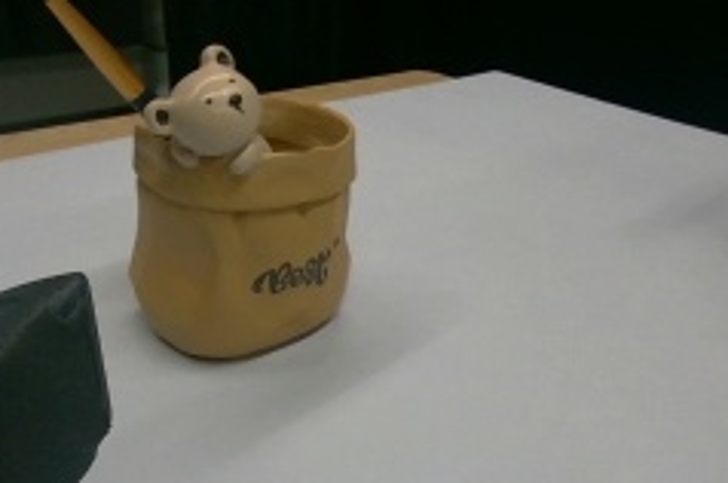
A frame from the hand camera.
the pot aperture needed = 7.3 centimeters.
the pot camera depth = 22.1 centimeters.
